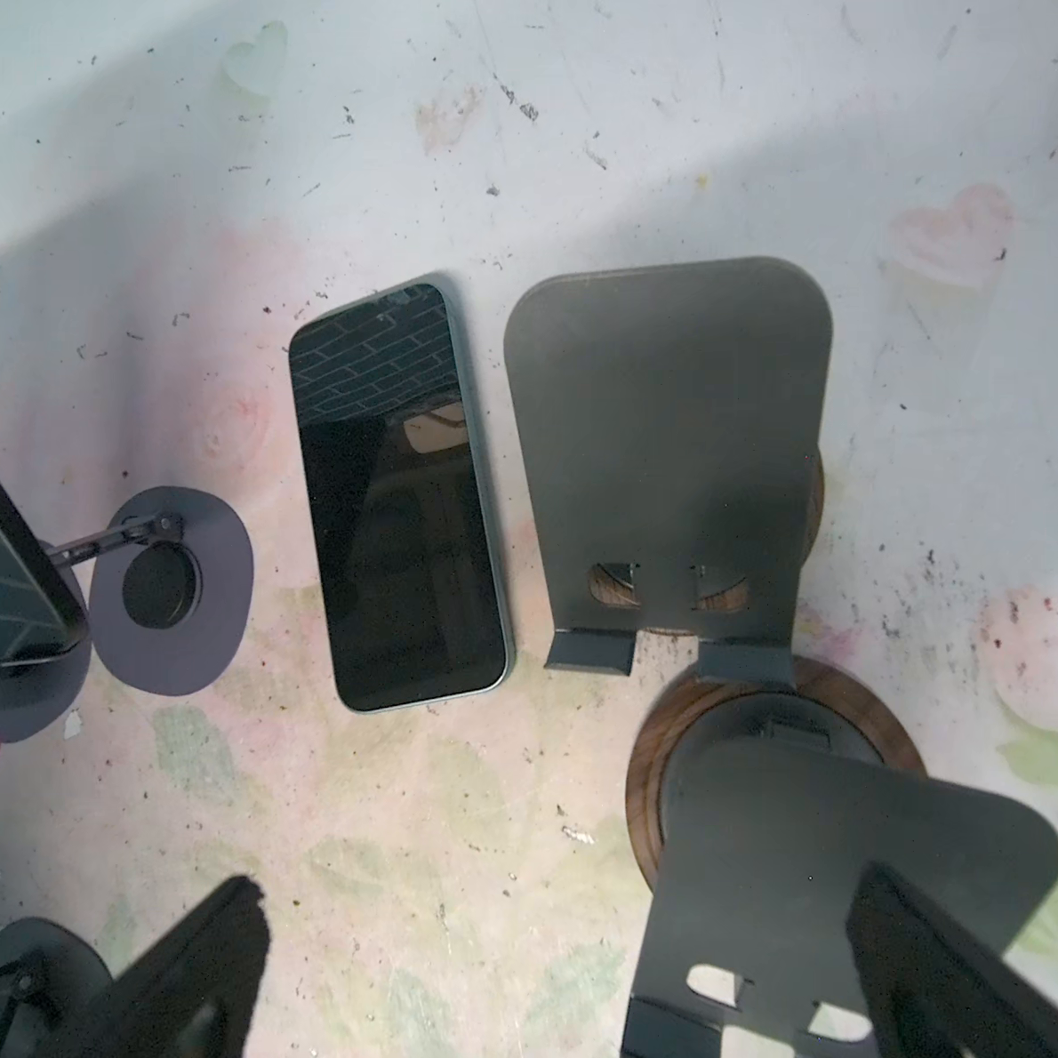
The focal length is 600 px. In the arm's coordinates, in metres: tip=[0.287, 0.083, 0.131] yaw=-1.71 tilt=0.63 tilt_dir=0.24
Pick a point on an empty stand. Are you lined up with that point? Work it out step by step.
Empty stand: pixel (817, 887)
Where the gripper would land if it went straight down: (631, 756)
Gap right in the image ≈ 0.047 m
Gap up in the image ≈ -0.009 m
Image right, in the arm's axes = (cos(yaw), sin(yaw)) = (cos(-1.71), sin(-1.71)) = (-0.139, -0.990)
Image up, in the arm's axes = (-sin(yaw), cos(yaw)) = (0.990, -0.139)
Move = gap right · image right + gap up · image up = 0.047 · (-0.139, -0.990) + (-0.009) · (0.990, -0.139) = (-0.015, -0.045) m
New position = tip + move = (0.287, 0.083) + (-0.015, -0.045) = (0.272, 0.038) m
Distance to move = √((-0.015)² + (-0.045)²) = 0.047 m
Lined up (within 0.02 m)? 0.047 ≥ 0.02, so no
